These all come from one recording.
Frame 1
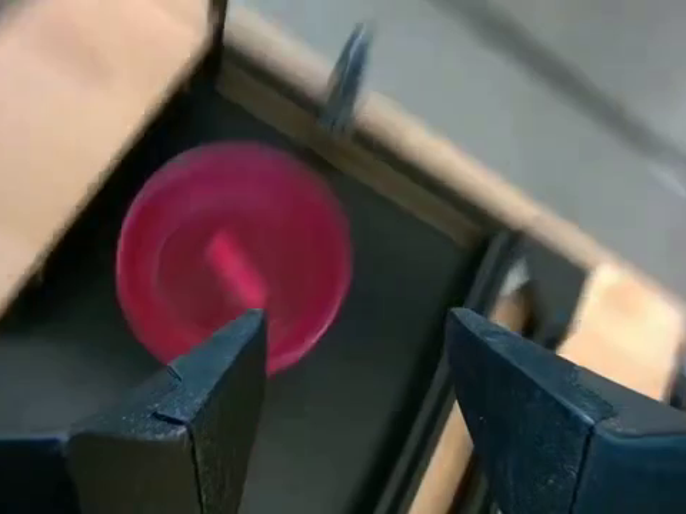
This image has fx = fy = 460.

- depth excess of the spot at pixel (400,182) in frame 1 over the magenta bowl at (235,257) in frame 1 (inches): 2.4
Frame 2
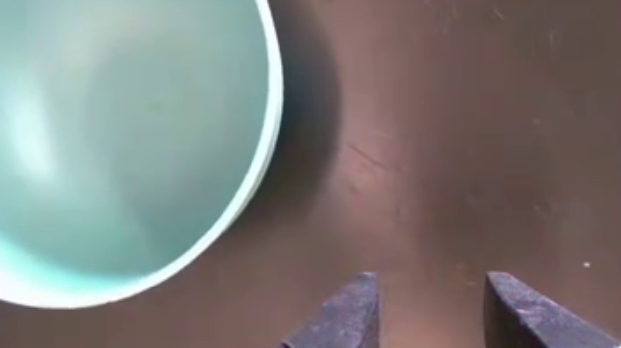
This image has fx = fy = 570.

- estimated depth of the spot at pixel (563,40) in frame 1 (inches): 58.5
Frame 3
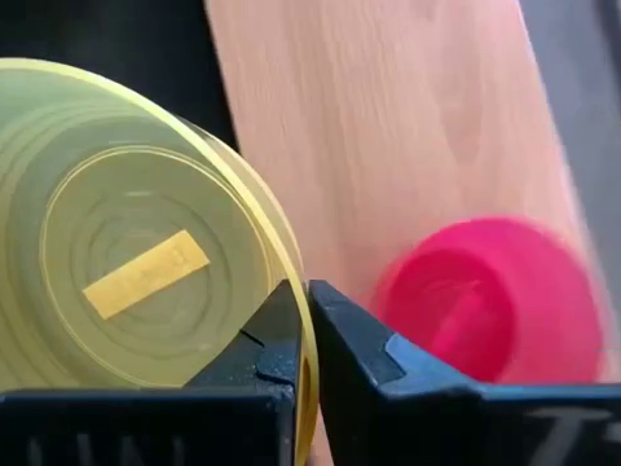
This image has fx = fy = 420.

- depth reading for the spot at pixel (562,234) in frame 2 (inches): 9.2
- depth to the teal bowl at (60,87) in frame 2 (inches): 10.7
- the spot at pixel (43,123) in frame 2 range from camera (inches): 10.6
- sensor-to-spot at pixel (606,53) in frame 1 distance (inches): 60.1
